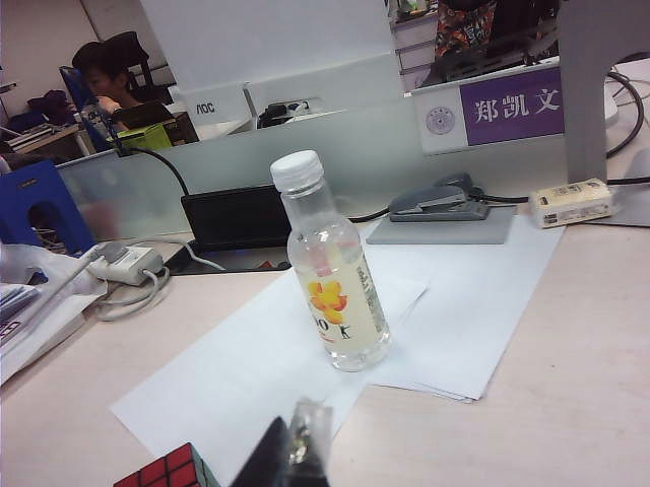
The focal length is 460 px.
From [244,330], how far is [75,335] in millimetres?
285

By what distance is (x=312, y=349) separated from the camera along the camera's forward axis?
47.3cm

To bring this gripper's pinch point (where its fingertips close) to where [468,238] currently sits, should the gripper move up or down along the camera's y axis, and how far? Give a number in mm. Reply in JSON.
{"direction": "up", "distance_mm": 41}

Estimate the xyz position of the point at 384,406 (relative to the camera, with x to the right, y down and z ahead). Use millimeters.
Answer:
(44, 136, 382)

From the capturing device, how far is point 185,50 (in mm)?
933

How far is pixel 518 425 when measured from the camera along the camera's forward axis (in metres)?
0.332

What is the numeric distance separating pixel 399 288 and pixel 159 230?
57.1 centimetres

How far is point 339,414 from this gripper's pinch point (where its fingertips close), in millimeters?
313

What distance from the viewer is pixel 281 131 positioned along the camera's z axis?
69.7 cm

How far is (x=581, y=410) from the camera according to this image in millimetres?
328

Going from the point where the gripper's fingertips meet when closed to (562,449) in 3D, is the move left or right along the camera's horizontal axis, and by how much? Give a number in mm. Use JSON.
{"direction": "right", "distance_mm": 162}

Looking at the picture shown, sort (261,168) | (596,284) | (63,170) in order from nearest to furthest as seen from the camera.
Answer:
(596,284) → (261,168) → (63,170)

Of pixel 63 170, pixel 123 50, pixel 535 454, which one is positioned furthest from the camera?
pixel 123 50

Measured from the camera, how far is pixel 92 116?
990 mm

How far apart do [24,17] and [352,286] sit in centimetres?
438.7

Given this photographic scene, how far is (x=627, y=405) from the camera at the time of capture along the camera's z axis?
32.1 centimetres

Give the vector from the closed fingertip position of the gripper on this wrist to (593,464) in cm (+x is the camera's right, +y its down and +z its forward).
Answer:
(17.5, 10.4, 19.7)

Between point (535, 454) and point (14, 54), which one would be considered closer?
point (535, 454)

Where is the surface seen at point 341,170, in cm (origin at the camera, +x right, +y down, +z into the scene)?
(1.6, -10.8, 70.2)

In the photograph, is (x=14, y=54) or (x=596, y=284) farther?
(x=14, y=54)

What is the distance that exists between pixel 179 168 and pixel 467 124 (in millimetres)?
487

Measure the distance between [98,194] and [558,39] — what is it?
82.7 centimetres

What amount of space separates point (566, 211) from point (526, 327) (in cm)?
18.0

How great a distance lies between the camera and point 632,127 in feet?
2.290

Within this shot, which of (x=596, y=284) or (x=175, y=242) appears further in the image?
(x=175, y=242)

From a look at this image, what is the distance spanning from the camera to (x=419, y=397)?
0.380 metres

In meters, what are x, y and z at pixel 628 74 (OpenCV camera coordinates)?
(0.584, -0.330, 0.910)
